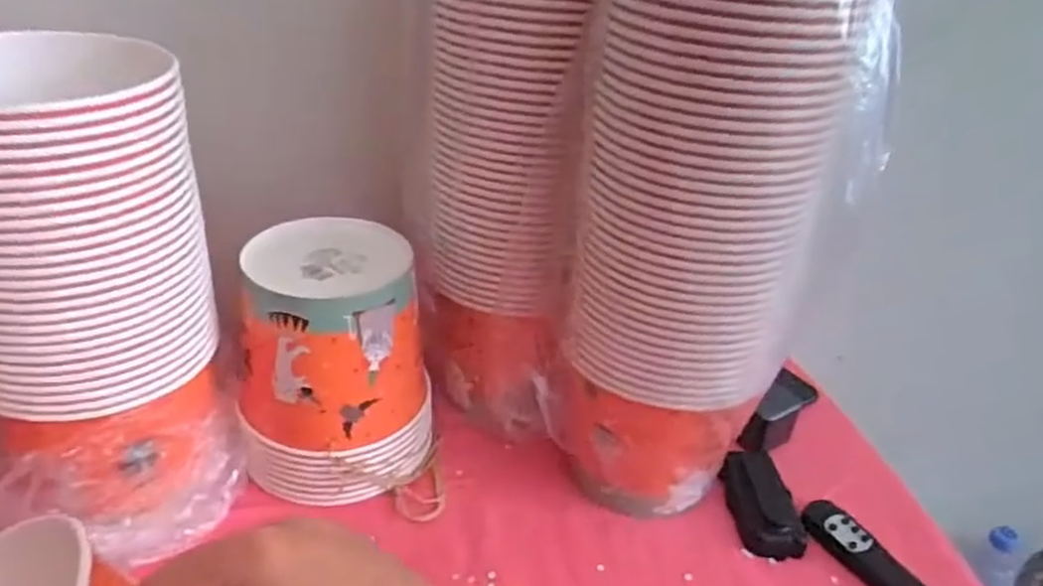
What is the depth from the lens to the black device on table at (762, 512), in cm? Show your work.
Opposite edges: (738, 450), (782, 560)
Real size parallel to the image plane ≈ 10.1 cm
Apparent size = √((782 - 738)² + (560 - 450)²) = 118 px
Focal length ≈ 730 px
Distance = focal length × real size / apparent size = 730 × 10.1 / 118 = 62.5 cm
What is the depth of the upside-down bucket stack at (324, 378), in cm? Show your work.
Opposite edges: (335, 218), (335, 505)
Real size parallel to the image plane ≈ 23.3 cm
Apparent size = 505 - 218 = 287 px
Distance = focal length × real size / apparent size = 730 × 23.3 / 287 = 59.3 cm
